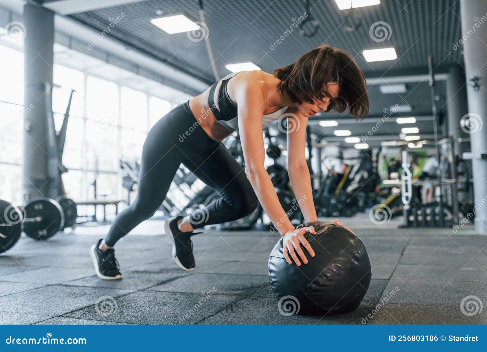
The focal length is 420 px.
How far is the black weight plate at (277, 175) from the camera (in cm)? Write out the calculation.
Edge pixels: (274, 163), (287, 190)
Real size ≈ 41.4 cm
Size in the image = √((287 − 274)² + (190 − 163)²) = 30 px
Distance = focal length × real size ÷ size in the image = 420 × 41.4 ÷ 30 = 579.6 cm
